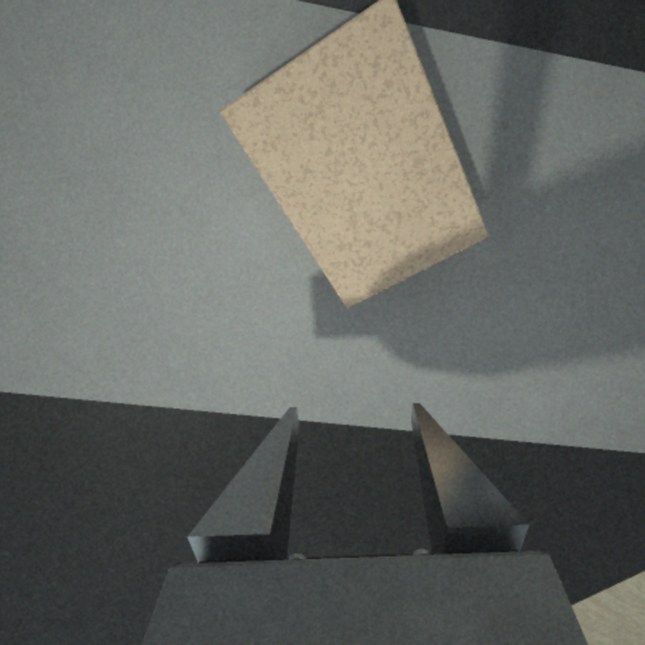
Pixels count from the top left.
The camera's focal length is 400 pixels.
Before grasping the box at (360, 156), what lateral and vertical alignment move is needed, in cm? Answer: Right 0.4 cm, up 9.7 cm
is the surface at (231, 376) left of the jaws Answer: Yes
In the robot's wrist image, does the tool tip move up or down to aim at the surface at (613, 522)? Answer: Down
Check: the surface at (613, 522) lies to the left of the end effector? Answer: No
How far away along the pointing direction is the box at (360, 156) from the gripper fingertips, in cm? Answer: Approximately 5.5 cm
